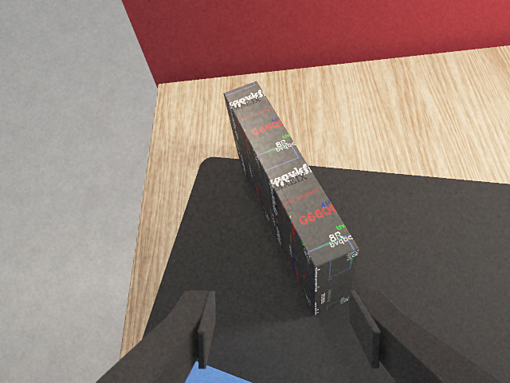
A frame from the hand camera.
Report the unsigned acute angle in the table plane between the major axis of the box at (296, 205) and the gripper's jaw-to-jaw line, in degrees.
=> 68
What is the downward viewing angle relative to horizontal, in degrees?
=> 56
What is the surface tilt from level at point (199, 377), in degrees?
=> 0
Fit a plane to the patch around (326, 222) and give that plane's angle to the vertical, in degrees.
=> 90
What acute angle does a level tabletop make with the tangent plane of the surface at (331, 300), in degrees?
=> 90
